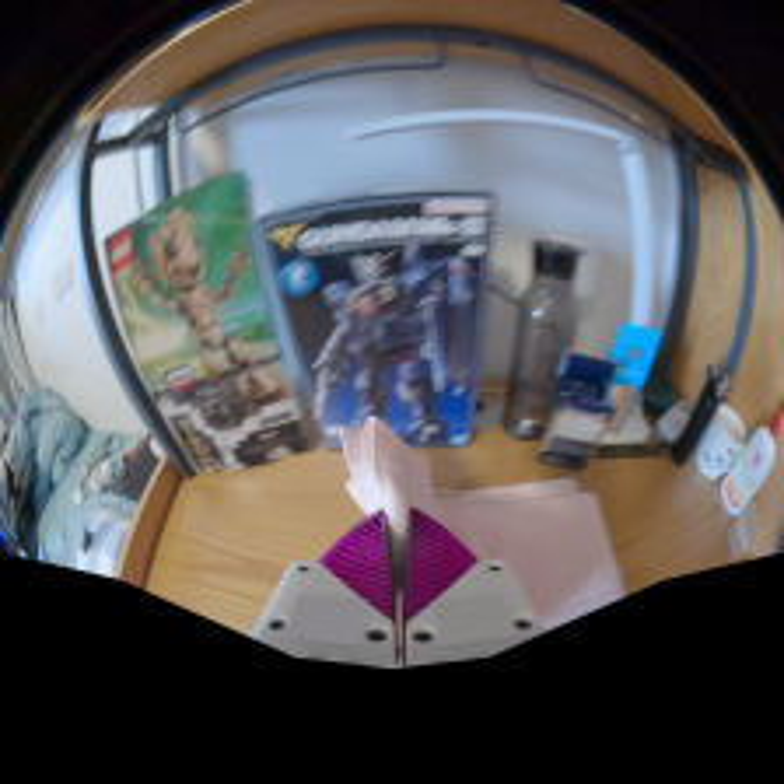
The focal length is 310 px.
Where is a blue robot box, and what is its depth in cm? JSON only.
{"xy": [383, 299], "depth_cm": 26.1}
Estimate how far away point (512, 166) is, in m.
0.310
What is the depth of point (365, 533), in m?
0.120
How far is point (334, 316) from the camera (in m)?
0.274
